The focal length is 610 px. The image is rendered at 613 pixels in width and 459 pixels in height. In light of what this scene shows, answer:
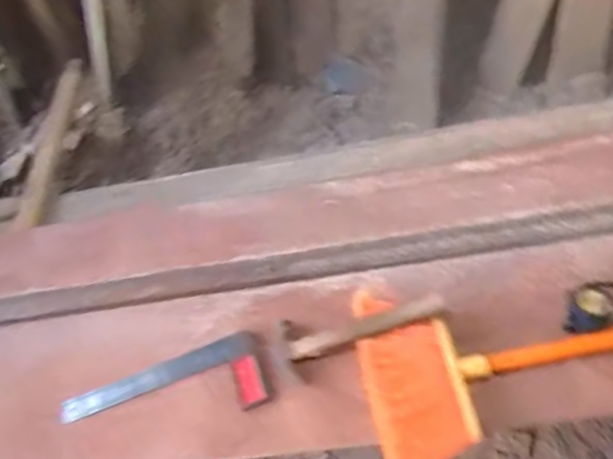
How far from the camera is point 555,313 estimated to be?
894 mm

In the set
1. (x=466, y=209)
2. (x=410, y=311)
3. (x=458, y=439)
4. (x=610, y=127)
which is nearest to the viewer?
(x=458, y=439)

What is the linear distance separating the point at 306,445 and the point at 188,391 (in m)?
0.20

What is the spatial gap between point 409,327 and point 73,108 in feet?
6.59

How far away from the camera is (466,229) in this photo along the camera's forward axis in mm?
1004

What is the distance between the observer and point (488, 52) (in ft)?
7.43

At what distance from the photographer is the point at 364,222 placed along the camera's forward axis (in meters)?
1.04

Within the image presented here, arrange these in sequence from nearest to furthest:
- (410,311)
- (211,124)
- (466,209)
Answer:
(410,311)
(466,209)
(211,124)

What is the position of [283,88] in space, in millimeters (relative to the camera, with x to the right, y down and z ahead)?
(-96, -592, 2567)

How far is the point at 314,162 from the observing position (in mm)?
1264

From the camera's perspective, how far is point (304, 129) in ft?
8.45

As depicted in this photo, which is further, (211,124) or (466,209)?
(211,124)

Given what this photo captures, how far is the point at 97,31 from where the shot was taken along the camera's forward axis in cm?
242.1

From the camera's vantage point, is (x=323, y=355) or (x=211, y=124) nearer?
(x=323, y=355)

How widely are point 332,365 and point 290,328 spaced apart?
9.4 cm

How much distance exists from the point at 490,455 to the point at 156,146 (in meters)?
1.77

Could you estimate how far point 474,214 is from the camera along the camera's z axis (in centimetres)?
102.0

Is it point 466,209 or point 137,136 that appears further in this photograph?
point 137,136

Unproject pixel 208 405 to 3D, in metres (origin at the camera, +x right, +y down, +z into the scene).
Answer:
(-0.146, 0.262, 0.909)

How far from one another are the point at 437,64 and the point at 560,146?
1.36m

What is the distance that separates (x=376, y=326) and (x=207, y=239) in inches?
15.46

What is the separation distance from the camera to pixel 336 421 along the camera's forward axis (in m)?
0.85

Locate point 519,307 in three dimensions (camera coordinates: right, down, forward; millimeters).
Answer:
(316, 116, 907)
